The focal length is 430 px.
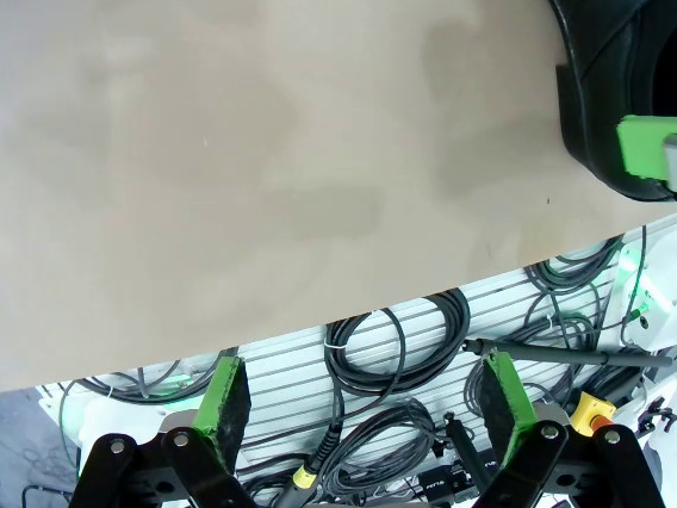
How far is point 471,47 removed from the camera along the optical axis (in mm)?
212

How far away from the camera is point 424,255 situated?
0.28 metres

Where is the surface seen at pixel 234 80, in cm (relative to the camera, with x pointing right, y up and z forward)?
(-5.3, 8.7, 20.0)

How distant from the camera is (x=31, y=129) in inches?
7.32

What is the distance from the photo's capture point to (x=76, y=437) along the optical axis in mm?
492

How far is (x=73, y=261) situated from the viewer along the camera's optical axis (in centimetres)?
23.2

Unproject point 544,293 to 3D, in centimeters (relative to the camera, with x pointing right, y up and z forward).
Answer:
(27.4, -5.4, 52.8)

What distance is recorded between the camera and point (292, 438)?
1.865 feet

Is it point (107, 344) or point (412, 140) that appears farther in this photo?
point (107, 344)

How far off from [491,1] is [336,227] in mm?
160

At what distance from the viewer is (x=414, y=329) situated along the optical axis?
0.51 meters

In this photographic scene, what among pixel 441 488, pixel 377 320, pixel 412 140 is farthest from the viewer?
pixel 441 488

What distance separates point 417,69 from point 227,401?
0.613 feet

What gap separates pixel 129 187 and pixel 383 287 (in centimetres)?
17.2

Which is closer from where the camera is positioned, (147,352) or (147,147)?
(147,147)

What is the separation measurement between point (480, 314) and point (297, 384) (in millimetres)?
249

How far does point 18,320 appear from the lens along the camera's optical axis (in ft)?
0.80
